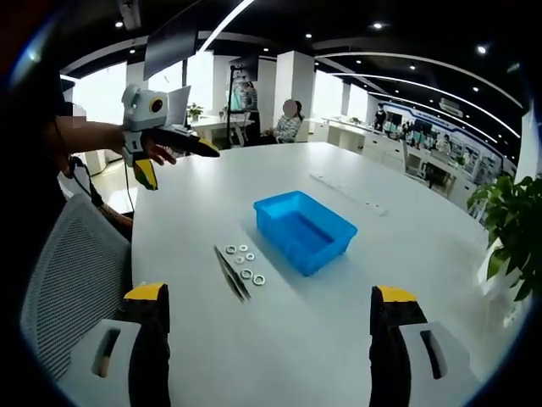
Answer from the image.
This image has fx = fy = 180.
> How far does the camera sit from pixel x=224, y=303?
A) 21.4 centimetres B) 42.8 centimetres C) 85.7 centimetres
A
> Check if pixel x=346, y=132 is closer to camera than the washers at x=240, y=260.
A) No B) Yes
A
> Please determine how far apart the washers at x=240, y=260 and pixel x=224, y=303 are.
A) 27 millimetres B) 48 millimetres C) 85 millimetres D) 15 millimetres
C
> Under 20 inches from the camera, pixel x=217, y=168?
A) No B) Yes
A
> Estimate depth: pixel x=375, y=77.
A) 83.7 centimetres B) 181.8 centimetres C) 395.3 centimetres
C
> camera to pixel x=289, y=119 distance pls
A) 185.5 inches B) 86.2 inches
B
